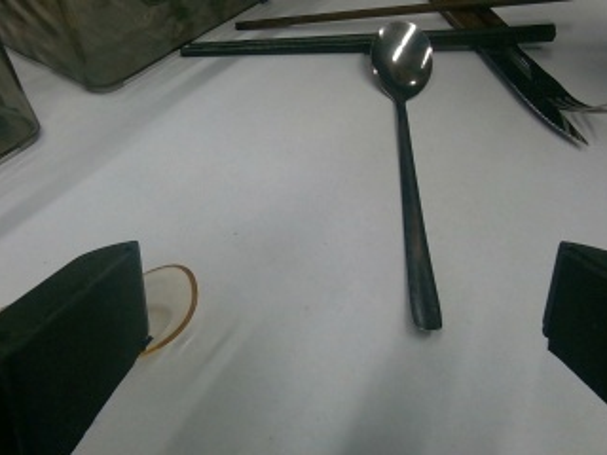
1. Does point (124, 427) appear deeper in the image than point (518, 370)?
nope
2. At what distance from the camera does point (577, 127) appear, in cm? Just the number.
22.2
3. Estimate how far from the lens point (120, 211) is. Report lengths in cm. Just the number.
15.8
4. Checking: how far is point (228, 150) from my camera right now, in cm? Just the number.
18.4
